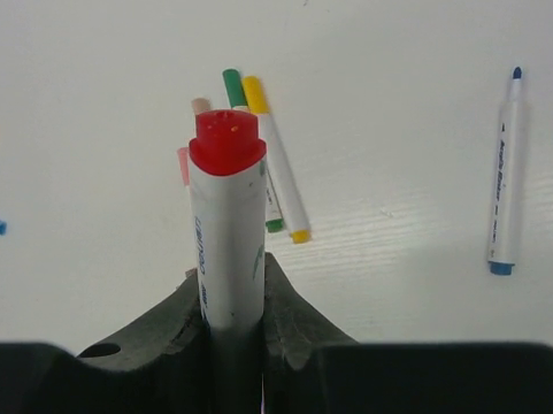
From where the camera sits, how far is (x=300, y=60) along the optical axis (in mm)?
309

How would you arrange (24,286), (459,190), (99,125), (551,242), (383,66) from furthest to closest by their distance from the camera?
(24,286) > (99,125) > (383,66) > (459,190) > (551,242)

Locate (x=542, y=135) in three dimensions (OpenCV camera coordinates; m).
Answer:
(0.140, -0.038, 0.244)

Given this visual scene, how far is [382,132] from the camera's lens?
0.282 m

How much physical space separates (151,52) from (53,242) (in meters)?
0.194

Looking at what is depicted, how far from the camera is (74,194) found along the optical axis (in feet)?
1.315

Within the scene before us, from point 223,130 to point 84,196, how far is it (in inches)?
14.00

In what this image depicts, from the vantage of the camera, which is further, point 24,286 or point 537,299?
point 24,286

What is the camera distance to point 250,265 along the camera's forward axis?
9.0cm

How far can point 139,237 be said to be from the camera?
1.193ft

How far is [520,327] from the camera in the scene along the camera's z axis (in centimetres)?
24.4

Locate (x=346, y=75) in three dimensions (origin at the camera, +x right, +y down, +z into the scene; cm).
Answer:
(4.5, -8.5, 29.5)

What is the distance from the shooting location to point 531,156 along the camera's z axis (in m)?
0.245

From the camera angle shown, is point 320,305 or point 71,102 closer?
point 320,305

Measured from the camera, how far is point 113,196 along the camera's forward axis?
0.380m

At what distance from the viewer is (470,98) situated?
0.856 feet

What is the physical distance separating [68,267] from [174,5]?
24.4 centimetres

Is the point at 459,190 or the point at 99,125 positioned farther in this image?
the point at 99,125

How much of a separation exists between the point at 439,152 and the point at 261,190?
208 millimetres

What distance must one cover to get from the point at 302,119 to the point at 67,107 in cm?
24.0

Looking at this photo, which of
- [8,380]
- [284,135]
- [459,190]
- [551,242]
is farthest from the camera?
[284,135]

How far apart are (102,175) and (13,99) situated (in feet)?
0.520

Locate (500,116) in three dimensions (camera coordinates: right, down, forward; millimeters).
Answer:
(123, -50, 253)
